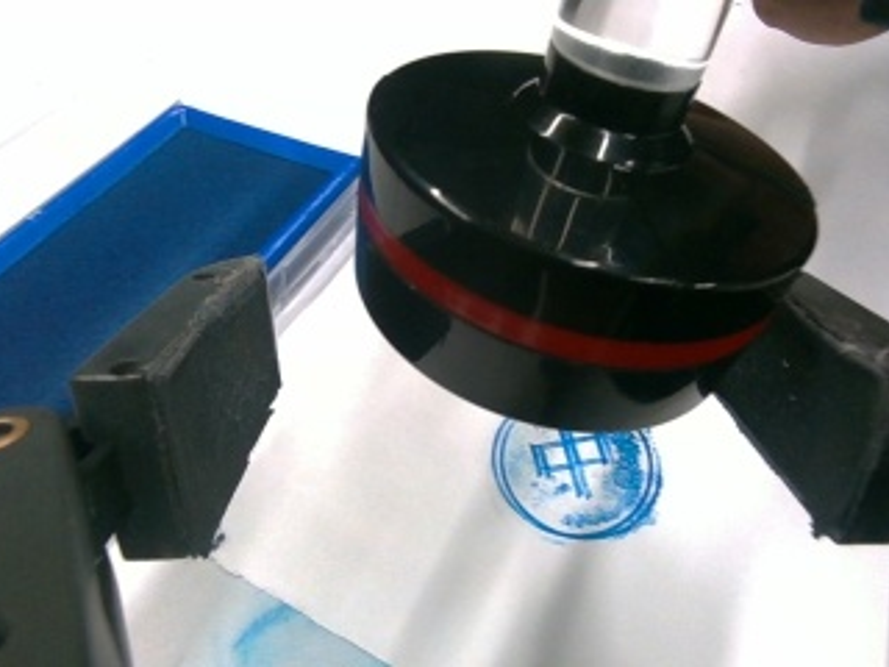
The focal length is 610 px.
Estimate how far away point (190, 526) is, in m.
0.075
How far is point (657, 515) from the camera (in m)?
0.141
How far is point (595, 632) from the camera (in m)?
0.127
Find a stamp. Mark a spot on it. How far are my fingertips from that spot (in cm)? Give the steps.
Where the fingertips would meet: pixel (488, 307), depth ≈ 10.8 cm
Stamp: pixel (576, 479), depth ≈ 14.7 cm
Forward = object depth - fingertip depth = 14.7 - 10.8 = 3.9 cm
Right of the fingertips ≈ 2.3 cm
Down from the fingertips ≈ 4.0 cm
Total distance = sqrt(forward^2 + right^2 + down^2) = sqrt(3.9^2 + 2.3^2 + 4.0^2) = 6.0 cm
